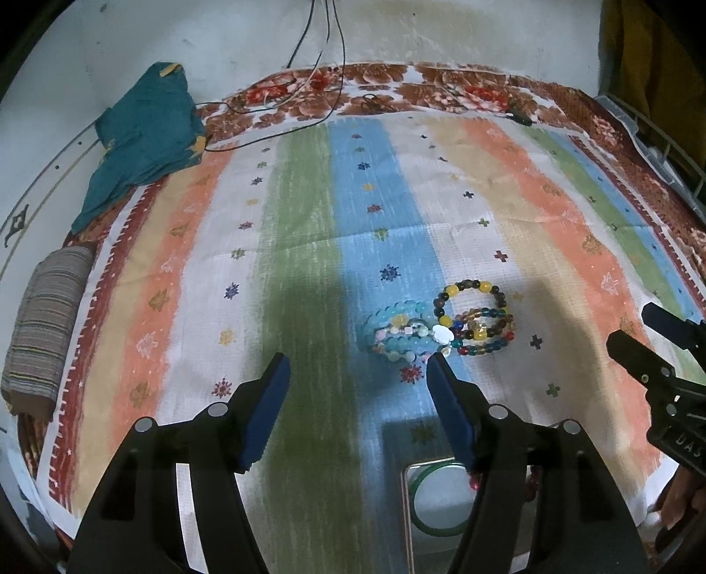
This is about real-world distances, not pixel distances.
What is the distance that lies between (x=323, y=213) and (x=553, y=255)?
1.083 feet

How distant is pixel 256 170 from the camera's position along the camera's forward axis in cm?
45.5

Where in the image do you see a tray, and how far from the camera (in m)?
[408, 508], 0.167 m

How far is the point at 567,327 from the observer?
245 mm

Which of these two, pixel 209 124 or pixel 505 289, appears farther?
pixel 209 124

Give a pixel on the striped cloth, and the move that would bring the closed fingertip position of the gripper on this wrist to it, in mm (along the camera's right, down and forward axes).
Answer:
(309,247), offset (-60, -90, 205)

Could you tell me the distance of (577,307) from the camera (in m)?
0.257

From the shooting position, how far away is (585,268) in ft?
0.940

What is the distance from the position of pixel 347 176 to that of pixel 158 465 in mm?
438

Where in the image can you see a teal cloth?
(146, 141)

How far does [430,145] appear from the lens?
464 mm

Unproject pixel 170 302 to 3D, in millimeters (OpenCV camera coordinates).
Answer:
(-251, 15, 302)

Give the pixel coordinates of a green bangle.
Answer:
(422, 525)

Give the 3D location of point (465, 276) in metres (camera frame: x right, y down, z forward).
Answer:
(0.124, -0.017, 0.294)

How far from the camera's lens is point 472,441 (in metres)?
0.066

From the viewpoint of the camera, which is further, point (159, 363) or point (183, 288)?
point (183, 288)

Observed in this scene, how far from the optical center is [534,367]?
22.8 centimetres

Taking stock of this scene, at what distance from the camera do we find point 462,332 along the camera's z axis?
26.0 cm

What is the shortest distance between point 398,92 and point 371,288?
654mm

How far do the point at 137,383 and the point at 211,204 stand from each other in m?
0.317

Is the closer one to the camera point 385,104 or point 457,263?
point 457,263
